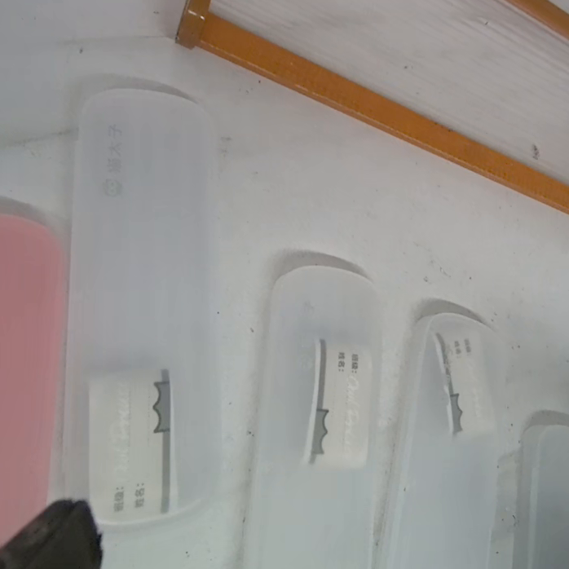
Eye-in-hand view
* **the label located at [129, 397] physical width (centimetres):** 3.9
* **true distance the labelled frosted case located at [314, 482] to the label located at [129, 397] (centimetres):** 11.9
